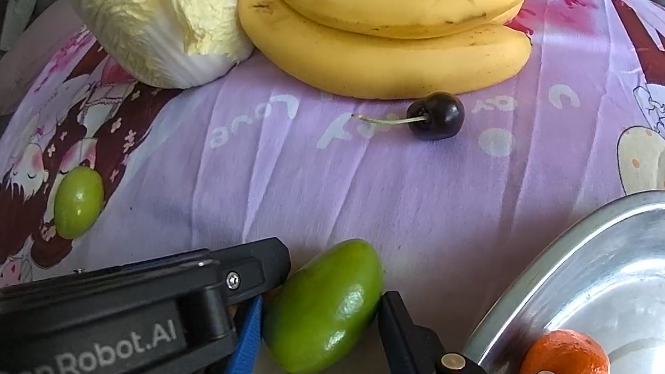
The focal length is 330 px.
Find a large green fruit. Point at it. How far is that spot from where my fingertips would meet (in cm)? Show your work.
Where the fingertips would meet: at (320, 304), depth ~ 12.9 cm
Large green fruit: at (321, 310), depth ~ 10.4 cm
Ahead = object depth - fingertip depth = 10.4 - 12.9 = -2.5 cm
Right of the fingertips ~ 0.0 cm
Down from the fingertips ~ -0.5 cm
Total distance = sqrt(ahead**2 + right**2 + down**2) = sqrt((-2.5)**2 + 0.0**2 + (-0.5)**2) = 2.5 cm
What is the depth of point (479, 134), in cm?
13.9
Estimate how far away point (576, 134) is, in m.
0.123
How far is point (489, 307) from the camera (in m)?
0.112
